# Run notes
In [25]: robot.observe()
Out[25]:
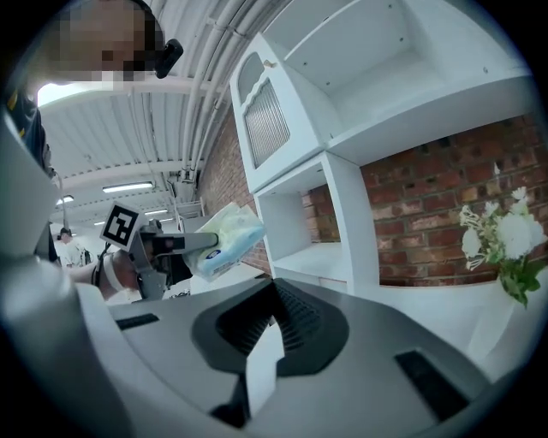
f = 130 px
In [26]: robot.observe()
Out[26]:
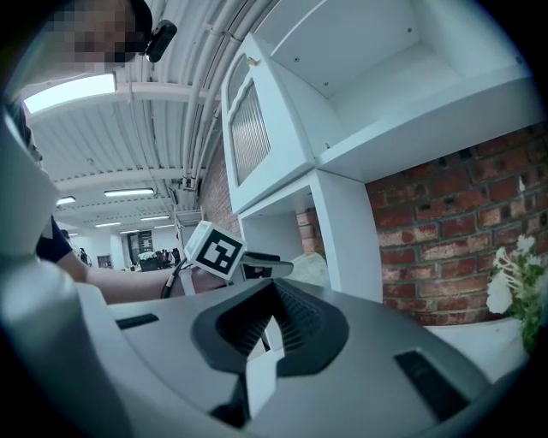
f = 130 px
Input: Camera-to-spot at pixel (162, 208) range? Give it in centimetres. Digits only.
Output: 331.0
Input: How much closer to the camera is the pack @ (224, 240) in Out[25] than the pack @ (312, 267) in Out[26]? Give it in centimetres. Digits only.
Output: 7.3
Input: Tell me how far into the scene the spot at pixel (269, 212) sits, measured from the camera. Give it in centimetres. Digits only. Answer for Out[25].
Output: 45.5
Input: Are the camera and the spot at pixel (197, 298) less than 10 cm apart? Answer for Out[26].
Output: Yep.
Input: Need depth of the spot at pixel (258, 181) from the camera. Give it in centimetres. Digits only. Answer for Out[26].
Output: 24.5
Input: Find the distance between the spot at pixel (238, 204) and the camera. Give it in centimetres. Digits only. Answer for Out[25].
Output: 132.8
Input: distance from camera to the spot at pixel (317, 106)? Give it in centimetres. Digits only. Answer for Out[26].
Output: 22.8
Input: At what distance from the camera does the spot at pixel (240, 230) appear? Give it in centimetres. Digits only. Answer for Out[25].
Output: 22.2
